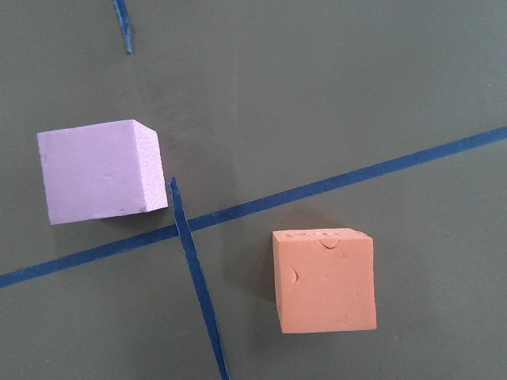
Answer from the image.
need width of the pink block at (103,172)
Use cm. Use a full sentence. -> In reality, the pink block at (103,172) is 7.9 centimetres wide.
